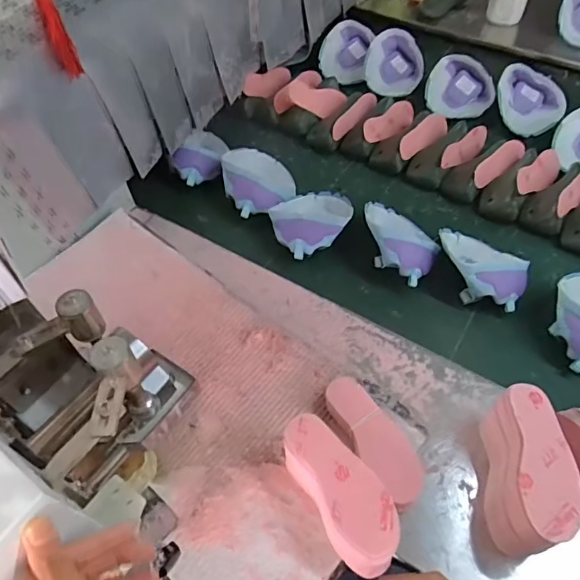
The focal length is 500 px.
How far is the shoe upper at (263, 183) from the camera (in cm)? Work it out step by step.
Edge pixels: (223, 184), (295, 184)
Actual size ≈ 12.4 cm
Size in the image = 295 - 223 = 72 px
Depth = focal length * actual size / size in the image = 500 * 12.4 / 72 = 86.1 cm
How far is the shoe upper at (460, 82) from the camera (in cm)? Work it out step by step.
Edge pixels: (424, 89), (495, 89)
Actual size ≈ 13.8 cm
Size in the image = 495 - 424 = 71 px
Depth = focal length * actual size / size in the image = 500 * 13.8 / 71 = 97.2 cm
